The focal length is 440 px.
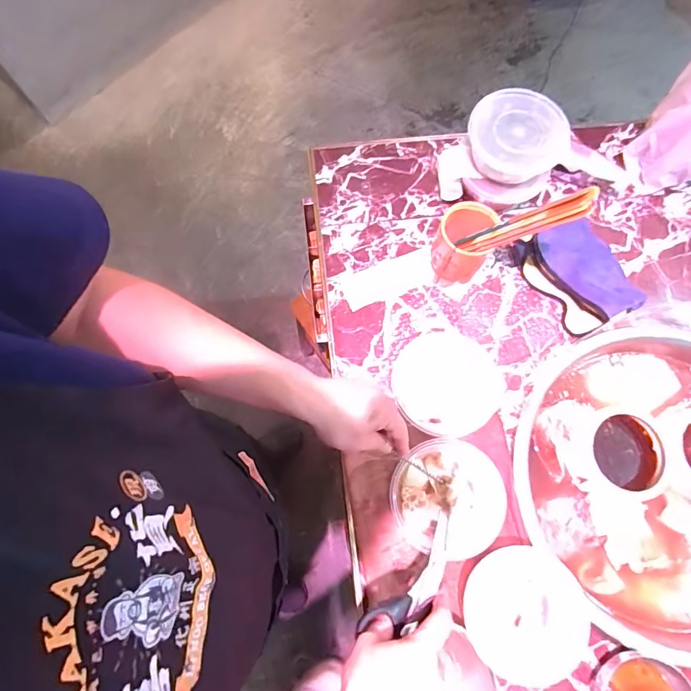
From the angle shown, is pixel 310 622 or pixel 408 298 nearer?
pixel 408 298

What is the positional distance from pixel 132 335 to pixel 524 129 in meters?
0.59

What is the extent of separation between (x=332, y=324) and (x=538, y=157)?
37.7 centimetres

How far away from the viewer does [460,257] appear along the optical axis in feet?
1.97

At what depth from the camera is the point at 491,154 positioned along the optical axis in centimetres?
62.4

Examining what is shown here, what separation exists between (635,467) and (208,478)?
0.60 m

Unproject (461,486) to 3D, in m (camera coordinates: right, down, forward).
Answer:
(0.150, 0.181, 0.566)

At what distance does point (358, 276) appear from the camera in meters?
0.69

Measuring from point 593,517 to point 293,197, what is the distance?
1.43 meters

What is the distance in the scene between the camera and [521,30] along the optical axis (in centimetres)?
194.2

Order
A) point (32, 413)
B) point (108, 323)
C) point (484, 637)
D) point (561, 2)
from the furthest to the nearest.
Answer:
point (561, 2)
point (484, 637)
point (108, 323)
point (32, 413)

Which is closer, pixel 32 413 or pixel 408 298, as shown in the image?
pixel 32 413

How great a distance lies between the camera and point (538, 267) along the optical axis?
27.31 inches

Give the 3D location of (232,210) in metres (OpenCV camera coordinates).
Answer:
(-0.417, -0.499, 1.621)

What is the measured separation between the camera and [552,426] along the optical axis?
25.13 inches

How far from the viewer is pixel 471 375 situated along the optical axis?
65.3 centimetres

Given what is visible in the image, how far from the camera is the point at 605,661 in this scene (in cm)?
54.3

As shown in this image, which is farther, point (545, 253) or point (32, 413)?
point (545, 253)

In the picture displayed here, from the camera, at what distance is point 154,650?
10.25 inches

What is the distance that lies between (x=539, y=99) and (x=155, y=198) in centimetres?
135.7

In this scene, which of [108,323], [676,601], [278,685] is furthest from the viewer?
[278,685]

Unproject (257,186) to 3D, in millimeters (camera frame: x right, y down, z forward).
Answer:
(-330, -598, 1650)

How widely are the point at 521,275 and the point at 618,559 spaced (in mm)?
434
